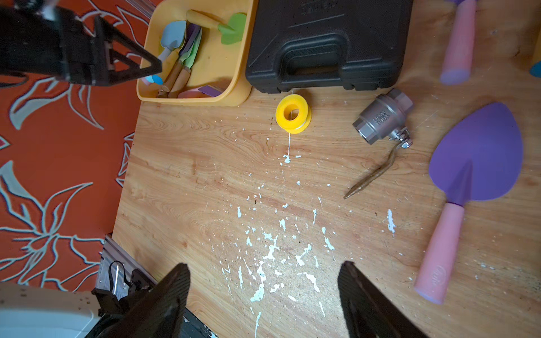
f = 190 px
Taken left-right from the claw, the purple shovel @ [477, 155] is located 24.6 cm right.
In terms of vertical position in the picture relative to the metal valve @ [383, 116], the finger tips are further down.
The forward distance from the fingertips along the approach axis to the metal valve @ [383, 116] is 17.8 cm.
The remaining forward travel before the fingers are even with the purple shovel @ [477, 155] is 14.1 cm.
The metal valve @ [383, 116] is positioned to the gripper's right.
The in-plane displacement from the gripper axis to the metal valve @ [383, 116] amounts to 14.8 cm right and 3.2 cm up.
